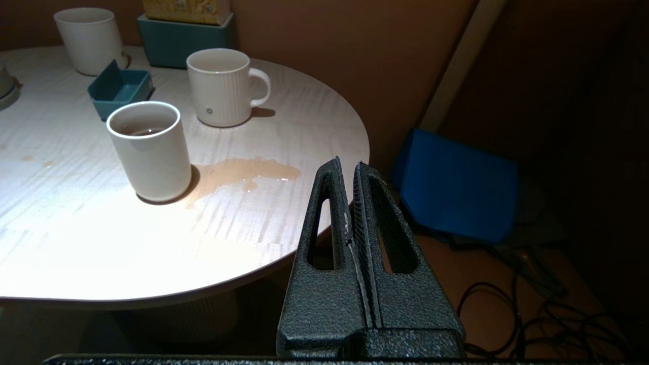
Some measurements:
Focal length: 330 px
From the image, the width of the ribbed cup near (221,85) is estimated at 123 mm.
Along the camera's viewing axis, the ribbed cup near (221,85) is 477 mm out.
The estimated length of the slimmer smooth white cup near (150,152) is 119 mm.
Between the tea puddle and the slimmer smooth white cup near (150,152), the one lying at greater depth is the tea puddle.
